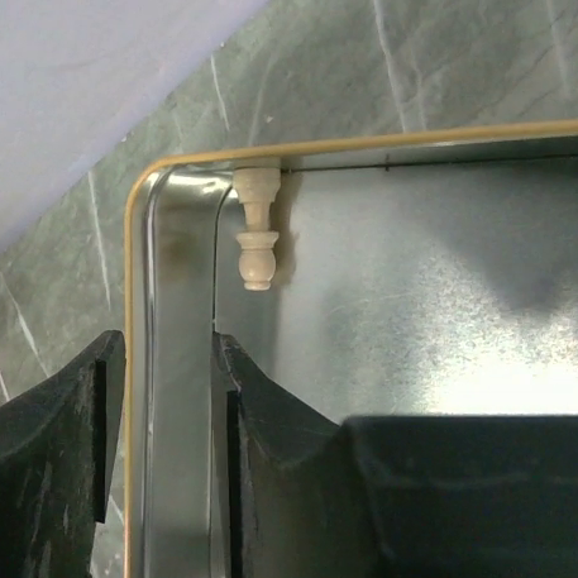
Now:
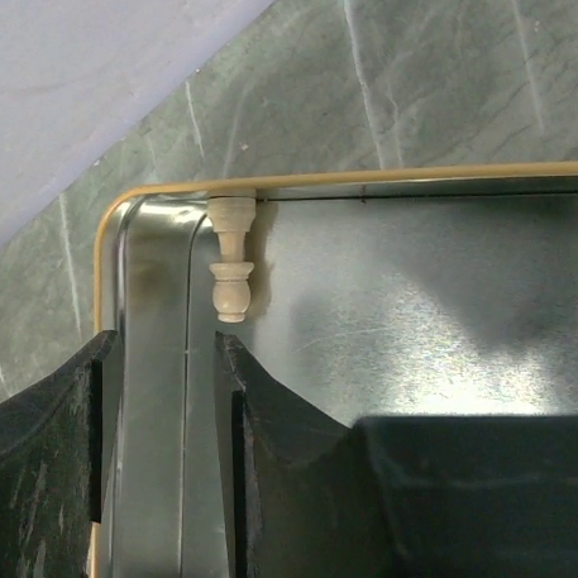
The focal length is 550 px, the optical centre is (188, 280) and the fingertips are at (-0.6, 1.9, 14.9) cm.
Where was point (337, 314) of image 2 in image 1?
[361, 280]
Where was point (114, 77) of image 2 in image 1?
[140, 54]
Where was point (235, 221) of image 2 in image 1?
[260, 192]
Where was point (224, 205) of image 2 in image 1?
[249, 176]
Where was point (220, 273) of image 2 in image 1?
[246, 243]
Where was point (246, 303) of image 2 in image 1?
[271, 271]
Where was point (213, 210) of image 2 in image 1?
[238, 181]
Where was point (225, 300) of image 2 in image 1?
[251, 268]
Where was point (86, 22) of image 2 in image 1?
out of view
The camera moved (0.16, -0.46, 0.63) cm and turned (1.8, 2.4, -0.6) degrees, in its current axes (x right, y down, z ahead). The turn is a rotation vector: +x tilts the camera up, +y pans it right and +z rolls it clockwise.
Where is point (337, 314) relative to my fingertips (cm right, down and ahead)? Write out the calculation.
Same point in image 1: (361, 280)
Lens distortion: small
Without the rotation = (361, 280) rotated by (-1.8, -2.4, 0.6) degrees = (336, 299)
Disparity in y = 299 - 314 = -15 px
Pixels from centre = 299 - 280 = 19 px
Depth = (focal length · move down - pixels from centre · move ahead) / disparity = (550 · (-0.46) - 19 · 0.63) / (-15) = (-253 - 11.97) / (-15) = -264.97 / (-15) = 17.7 cm
Right of the camera = (x - centre x) · depth / focal length = (337 - 188) · 17.7 / 550 = 4.8 cm
Down from the camera = (y - centre y) · depth / focal length = (314 - 280) · 17.7 / 550 = 1.1 cm
From the fingertips = (right, down, depth) - fingertips = (4.8, 1.1, 17.7) - (-0.6, 1.9, 14.9) = (5.4, -0.8, 2.8) cm
Would the fingertips close on that exact spot? no
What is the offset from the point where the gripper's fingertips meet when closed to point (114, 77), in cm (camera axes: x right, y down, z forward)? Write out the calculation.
Same point in image 1: (140, 54)
Lens distortion: small
Without the rotation = (140, 54) rotated by (-1.8, -2.4, 0.6) degrees = (120, 72)
Disparity in x = 120 - 114 = 6 px, too small to triangulate
Depth ≈ 21.4 cm
Right of the camera = (x - centre x) · depth / focal length = (114 - 188) · 21.4 / 550 = -2.9 cm
Down from the camera = (y - centre y) · depth / focal length = (77 - 280) · 21.4 / 550 = -7.9 cm
From the fingertips = (right, down, depth) - fingertips = (-2.9, -7.9, 21.4) - (-0.6, 1.9, 14.9) = (-2.3, -9.8, 6.5) cm
Would the fingertips close on that exact spot? no
